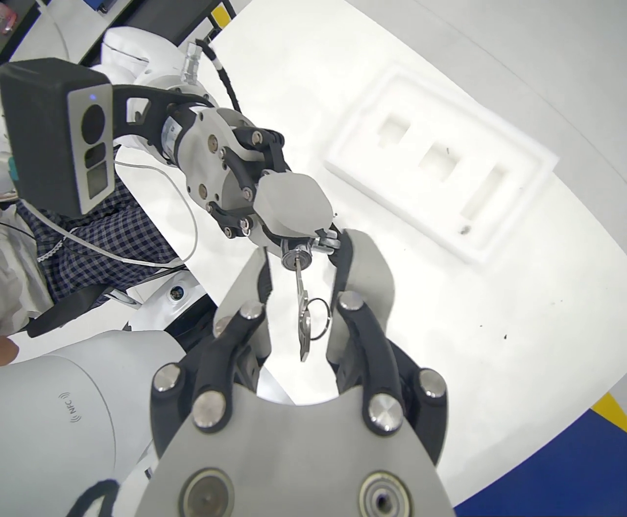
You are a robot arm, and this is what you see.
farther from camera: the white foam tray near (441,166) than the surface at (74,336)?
nope
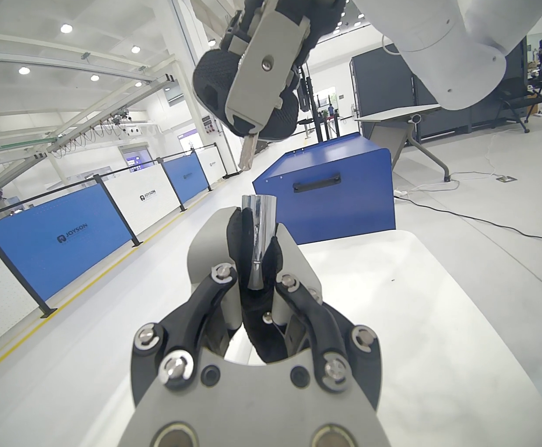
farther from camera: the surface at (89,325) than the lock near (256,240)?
yep
